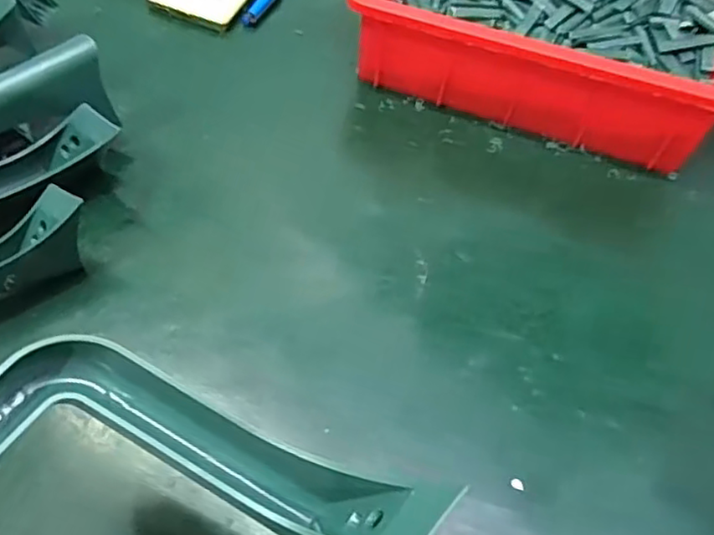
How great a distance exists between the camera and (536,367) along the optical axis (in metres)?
0.356

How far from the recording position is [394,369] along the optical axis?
0.349 m

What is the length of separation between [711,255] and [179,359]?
1.027 ft

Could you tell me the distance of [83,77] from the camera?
0.367 m

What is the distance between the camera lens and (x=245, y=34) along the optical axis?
492mm

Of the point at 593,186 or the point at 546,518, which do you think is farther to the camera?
the point at 593,186

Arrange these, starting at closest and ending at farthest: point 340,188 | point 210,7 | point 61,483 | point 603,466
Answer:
point 61,483
point 603,466
point 340,188
point 210,7

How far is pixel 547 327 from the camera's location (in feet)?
1.212

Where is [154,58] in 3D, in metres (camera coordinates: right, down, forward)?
(-0.159, -0.164, 0.478)

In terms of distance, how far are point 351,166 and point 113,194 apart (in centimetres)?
15.9

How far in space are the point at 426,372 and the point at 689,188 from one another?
216 millimetres

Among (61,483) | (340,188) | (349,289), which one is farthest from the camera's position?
(340,188)

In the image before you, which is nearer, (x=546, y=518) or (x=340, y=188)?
(x=546, y=518)

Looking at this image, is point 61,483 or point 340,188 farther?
point 340,188

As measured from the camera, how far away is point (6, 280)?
323mm

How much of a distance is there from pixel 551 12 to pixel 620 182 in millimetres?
136

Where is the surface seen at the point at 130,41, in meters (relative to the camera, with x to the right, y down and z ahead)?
(-0.180, -0.180, 0.483)

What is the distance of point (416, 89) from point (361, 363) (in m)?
0.205

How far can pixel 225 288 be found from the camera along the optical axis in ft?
1.227

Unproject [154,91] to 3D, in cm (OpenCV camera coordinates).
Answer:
(-15.3, -13.3, 46.1)

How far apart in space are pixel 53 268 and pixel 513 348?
0.259m

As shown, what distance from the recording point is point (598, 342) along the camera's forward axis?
1.199 ft

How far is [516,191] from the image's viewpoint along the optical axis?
0.420m
